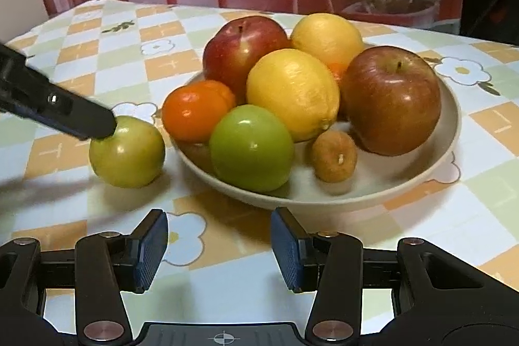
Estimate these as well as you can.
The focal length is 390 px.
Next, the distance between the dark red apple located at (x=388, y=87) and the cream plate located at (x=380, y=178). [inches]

approx. 2.1 inches

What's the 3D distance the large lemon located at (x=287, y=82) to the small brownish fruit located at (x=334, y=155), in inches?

approx. 2.0 inches

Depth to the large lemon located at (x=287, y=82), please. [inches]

approx. 8.7 inches

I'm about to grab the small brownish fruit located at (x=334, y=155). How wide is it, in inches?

approx. 1.0 inches

